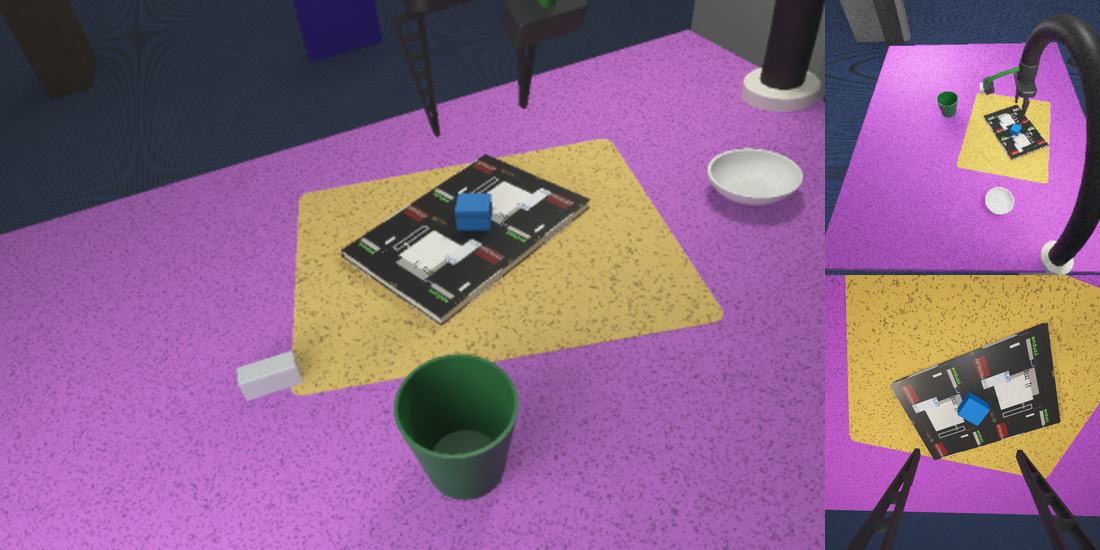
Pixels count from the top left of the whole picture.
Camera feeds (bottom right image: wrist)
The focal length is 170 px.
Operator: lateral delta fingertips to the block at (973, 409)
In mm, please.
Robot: 11 millimetres to the right.
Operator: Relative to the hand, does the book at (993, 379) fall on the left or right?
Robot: Right.
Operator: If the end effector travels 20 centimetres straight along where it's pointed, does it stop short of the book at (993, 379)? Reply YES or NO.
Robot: NO.
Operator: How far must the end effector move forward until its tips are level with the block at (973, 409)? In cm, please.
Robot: Approximately 10.3 centimetres.
